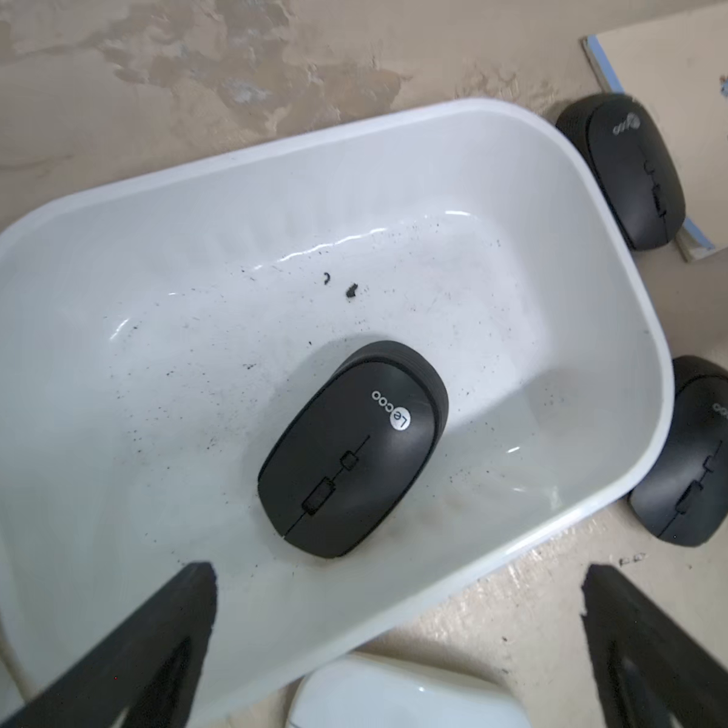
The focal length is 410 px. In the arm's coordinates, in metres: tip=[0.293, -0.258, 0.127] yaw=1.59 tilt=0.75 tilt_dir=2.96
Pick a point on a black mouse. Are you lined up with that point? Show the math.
Black mouse: at (347, 458)
Where the gripper would land if it went straight down: (370, 532)
Gap right in the picture ≈ -0.010 m
Gap up in the picture ≈ 0.028 m
Picture right, in the arm's axes = (cos(yaw), sin(yaw)) = (cos(1.59), sin(1.59)) = (-0.019, 1.000)
Picture up, in the arm's axes = (-sin(yaw), cos(yaw)) = (-1.000, -0.019)
Move = gap right · picture right + gap up · picture up = -0.010 · (-0.019, 1.000) + 0.028 · (-1.000, -0.019) = (-0.028, -0.011) m
Goal = tip + move = (0.293, -0.258) + (-0.028, -0.011) = (0.265, -0.269) m
Length of the move = √((-0.028)² + (-0.011)²) = 0.030 m
Lined up (within 0.02 m)? 0.030 ≥ 0.02, so no
